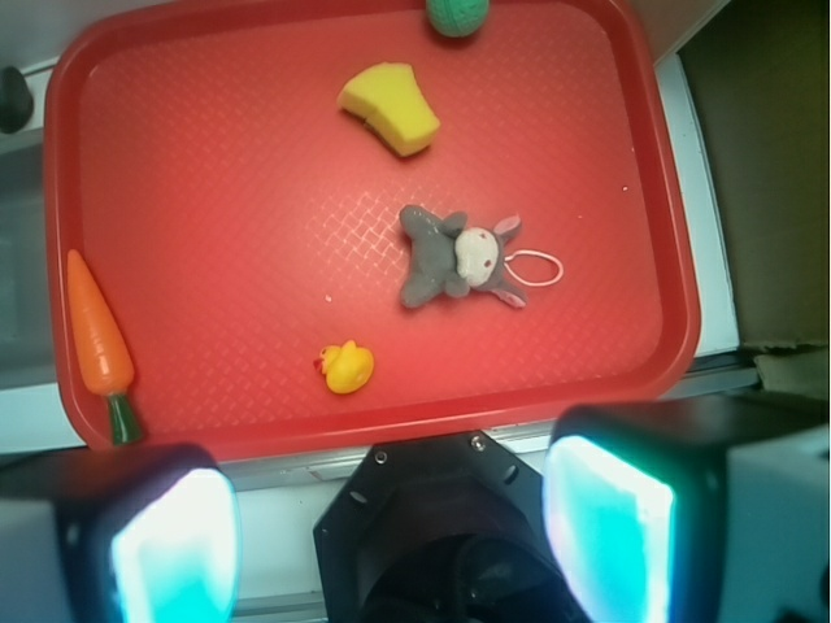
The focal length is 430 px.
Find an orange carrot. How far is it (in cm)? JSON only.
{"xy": [99, 340], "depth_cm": 25.1}
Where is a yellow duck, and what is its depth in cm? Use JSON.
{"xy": [347, 366], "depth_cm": 25.1}
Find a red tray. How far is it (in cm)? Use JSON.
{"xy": [656, 195], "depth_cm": 27.7}
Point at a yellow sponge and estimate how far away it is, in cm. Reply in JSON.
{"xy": [388, 107], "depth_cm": 25.4}
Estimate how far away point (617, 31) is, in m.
0.286
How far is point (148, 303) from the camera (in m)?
0.271
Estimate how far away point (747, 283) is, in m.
0.285
